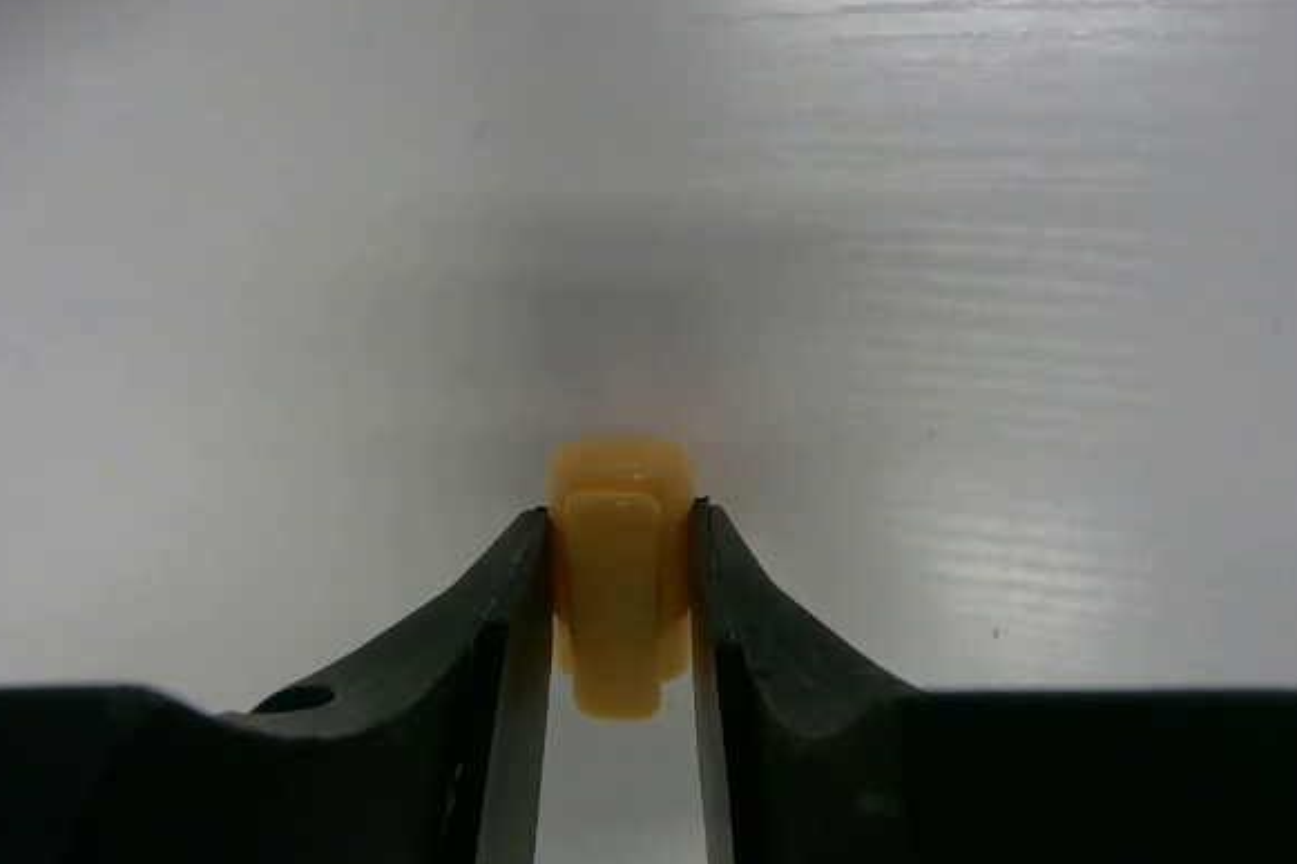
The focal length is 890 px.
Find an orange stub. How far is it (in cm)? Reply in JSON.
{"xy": [623, 490], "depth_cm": 13.5}
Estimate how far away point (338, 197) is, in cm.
16.5
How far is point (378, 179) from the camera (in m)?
0.163
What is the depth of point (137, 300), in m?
0.176
